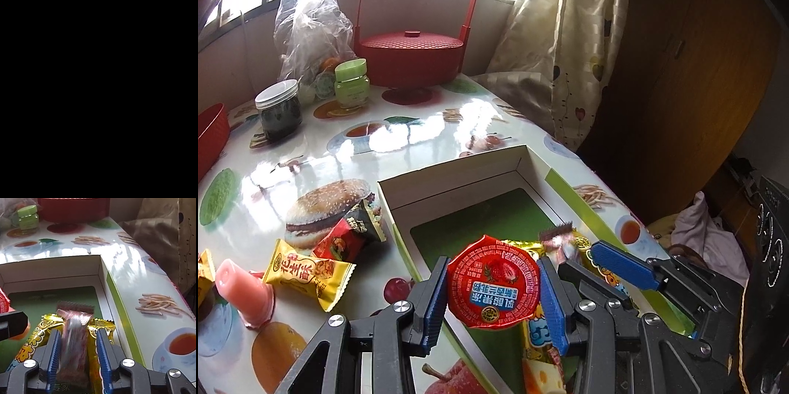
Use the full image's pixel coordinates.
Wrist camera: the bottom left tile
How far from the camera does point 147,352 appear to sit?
0.149 meters

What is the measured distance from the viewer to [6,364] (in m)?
0.124

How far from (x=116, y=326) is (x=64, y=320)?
0.207ft

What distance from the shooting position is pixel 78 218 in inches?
15.46

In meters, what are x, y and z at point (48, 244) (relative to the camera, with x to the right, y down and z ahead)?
(-0.100, -0.107, 0.299)

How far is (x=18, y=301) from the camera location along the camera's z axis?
0.594 ft

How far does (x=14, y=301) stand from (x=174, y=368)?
205 millimetres

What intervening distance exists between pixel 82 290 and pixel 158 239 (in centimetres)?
46.5

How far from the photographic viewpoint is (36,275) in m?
0.207

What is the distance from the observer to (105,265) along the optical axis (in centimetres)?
19.2

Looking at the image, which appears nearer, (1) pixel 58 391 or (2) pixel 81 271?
(1) pixel 58 391

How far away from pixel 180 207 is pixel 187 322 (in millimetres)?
485

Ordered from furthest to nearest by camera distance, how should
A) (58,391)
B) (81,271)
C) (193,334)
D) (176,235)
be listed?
(176,235)
(81,271)
(193,334)
(58,391)

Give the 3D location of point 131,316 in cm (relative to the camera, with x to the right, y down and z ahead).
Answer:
(4.0, 2.4, 18.1)

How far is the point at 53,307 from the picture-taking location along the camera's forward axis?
0.181 metres

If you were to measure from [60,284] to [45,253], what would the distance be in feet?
0.331

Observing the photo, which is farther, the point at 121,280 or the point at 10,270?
the point at 121,280

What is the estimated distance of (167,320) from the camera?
0.178 meters

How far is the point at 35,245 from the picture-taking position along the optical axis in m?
0.294

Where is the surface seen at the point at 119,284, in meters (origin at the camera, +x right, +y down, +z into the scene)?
(0.031, -0.016, 0.220)

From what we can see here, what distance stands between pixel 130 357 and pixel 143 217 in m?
0.650

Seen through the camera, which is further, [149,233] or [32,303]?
[149,233]

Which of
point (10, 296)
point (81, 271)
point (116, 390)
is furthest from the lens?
point (81, 271)
